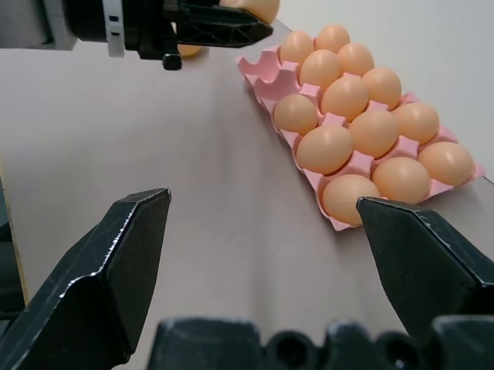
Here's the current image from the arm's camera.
Input: Tell me how far into the scene the egg carton at pixel (273, 80) sits, measured from the camera. In centimetres, please.
Output: approx. 32.2 cm
Input: How much distance separates the camera from the smooth tan oval egg at pixel (374, 130), in centimetres?
Output: approx. 24.7 cm
Input: What's the grasp width for the smooth tan oval egg at pixel (374, 130), in centimetres?
Output: approx. 3.8 cm
